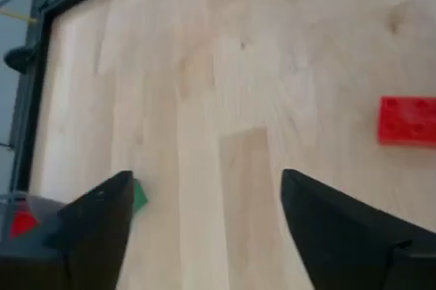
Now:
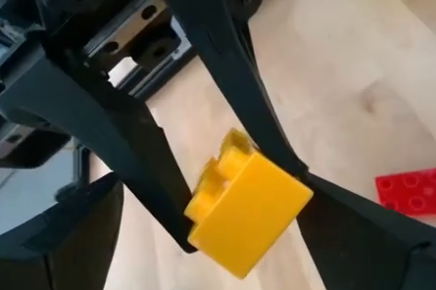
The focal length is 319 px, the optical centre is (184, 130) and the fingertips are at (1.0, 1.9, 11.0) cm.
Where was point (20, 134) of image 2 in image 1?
out of view
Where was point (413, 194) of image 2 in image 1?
[418, 119]
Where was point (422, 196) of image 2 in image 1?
[427, 122]
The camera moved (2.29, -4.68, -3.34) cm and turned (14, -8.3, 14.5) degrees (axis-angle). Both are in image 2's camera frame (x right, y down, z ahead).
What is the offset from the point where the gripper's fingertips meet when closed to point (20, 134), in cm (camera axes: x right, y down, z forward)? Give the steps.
Match in image 1: out of view, so can't triangulate
Depth by eye ≈ 13.1 cm
Right of the camera = (x − centre x) × depth ÷ focal length = (20 − 184) × 13.1 ÷ 319 = -6.7 cm
Down from the camera = (y − centre y) × depth ÷ focal length = (134 − 130) × 13.1 ÷ 319 = 0.2 cm
Offset = (right, down, depth) − fingertips = (-6.7, 0.2, 13.1) − (1.0, 1.9, 11.0) = (-7.7, -1.7, 2.1) cm
Would the fingertips close on that exact spot? no
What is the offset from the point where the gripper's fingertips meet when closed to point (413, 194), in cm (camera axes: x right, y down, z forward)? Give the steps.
Match in image 1: (418, 119)
Lens distortion: small
Without the rotation = (418, 119) rotated by (-14, 8.3, -14.5) degrees = (495, 128)
Disparity in x = 495 − 413 = 82 px
Pixels from centre = 495 − 184 = 311 px
Depth = (focal length × move right − pixels from centre × move ahead) ÷ disparity = (319 × 2.29 − 311 × (-3.34)) ÷ 82 = (730.51 − (-1038.74)) ÷ 82 = 1769.25 ÷ 82 = 21.6 cm
Right of the camera ≈ 15.8 cm
Down from the camera ≈ 4.4 cm
Offset = (right, down, depth) − fingertips = (15.8, 4.4, 21.6) − (1.0, 1.9, 11.0) = (14.8, 2.5, 10.6) cm
Would the fingertips close on that exact spot? no
